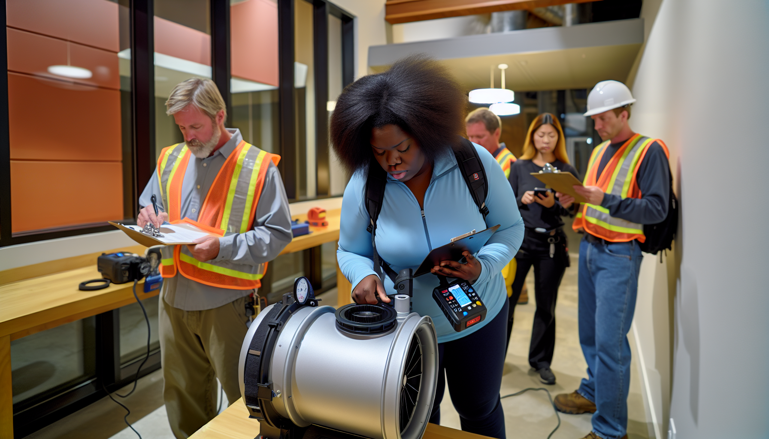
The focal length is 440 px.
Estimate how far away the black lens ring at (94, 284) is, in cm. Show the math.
Endpoints: (78, 286), (110, 283)
True size ≈ 14.0 cm
Apparent size = √((110 − 78)² + (286 − 283)²) = 32 px
Distance from the camera = focal length × true size ÷ apparent size = 440 × 14.0 ÷ 32 = 192.5 cm
